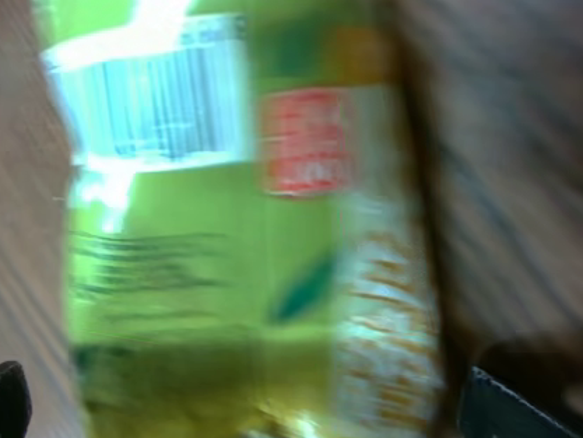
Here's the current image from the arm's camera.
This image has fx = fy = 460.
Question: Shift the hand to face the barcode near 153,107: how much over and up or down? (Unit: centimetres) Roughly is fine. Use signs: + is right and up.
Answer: [-2, +6]

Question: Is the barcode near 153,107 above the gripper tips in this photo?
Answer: yes

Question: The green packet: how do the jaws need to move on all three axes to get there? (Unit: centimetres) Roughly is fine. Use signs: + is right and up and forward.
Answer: [+0, +2, +0]

